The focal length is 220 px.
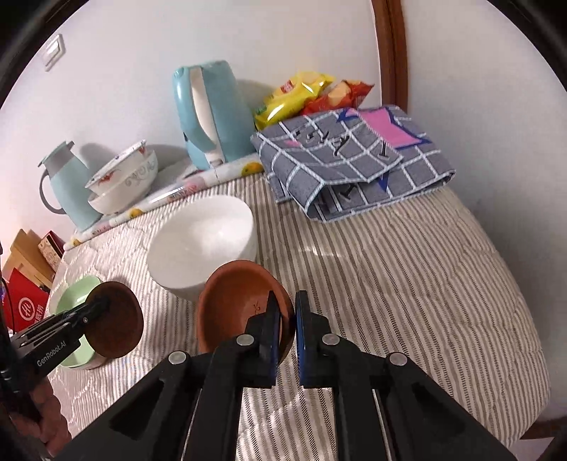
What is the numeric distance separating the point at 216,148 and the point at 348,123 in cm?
21.9

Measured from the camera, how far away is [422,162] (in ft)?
0.827

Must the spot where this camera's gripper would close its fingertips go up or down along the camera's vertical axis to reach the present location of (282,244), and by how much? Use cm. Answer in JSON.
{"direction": "up", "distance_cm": 3.3}

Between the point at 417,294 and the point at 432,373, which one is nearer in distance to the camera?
the point at 432,373

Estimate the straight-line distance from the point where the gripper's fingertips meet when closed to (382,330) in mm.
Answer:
103

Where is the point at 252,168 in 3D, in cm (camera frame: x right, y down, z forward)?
(-5.8, -12.0, 33.8)

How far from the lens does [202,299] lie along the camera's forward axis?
124 mm

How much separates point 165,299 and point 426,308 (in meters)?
0.290

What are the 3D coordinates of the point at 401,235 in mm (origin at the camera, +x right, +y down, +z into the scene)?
(131, -8, 229)

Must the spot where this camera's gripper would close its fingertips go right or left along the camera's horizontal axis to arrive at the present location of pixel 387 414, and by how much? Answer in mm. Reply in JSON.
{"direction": "right", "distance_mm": 31}

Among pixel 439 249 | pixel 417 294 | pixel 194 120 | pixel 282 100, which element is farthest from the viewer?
pixel 282 100

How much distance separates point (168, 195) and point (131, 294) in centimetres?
23.9

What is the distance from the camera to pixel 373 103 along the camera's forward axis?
0.464 meters

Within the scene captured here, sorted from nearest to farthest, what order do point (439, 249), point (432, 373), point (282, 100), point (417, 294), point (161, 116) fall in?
point (432, 373), point (417, 294), point (439, 249), point (282, 100), point (161, 116)

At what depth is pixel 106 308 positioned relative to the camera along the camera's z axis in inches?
5.68

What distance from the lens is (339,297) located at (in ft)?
0.658

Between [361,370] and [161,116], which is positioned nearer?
[361,370]

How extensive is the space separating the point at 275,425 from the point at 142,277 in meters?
0.257

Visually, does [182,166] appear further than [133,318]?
Yes

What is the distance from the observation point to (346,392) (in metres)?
0.051

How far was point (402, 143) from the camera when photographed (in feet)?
0.879

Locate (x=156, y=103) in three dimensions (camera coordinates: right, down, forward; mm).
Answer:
(-305, -321, 362)

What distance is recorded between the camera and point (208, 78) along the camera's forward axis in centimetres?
26.1

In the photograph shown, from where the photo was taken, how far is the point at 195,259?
0.801ft

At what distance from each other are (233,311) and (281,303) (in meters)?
0.046

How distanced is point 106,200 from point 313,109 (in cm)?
43.1

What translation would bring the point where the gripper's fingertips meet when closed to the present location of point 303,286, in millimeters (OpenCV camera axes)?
(14, 8, 85)
